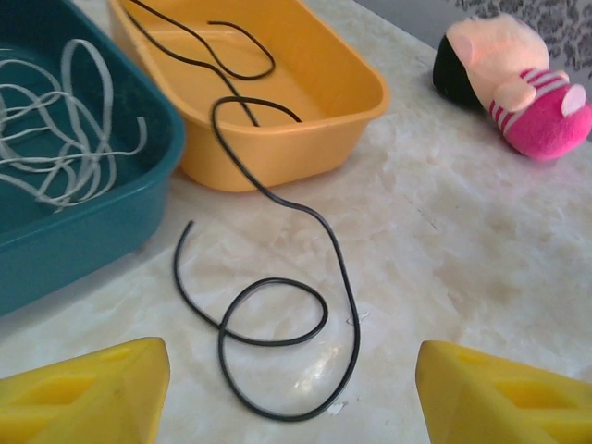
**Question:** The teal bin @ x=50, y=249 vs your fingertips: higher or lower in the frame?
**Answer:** higher

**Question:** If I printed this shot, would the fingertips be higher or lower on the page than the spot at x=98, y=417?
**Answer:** higher

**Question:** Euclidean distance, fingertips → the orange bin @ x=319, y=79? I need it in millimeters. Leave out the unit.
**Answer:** 288

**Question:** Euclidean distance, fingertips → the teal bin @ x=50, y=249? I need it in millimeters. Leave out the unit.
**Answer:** 111

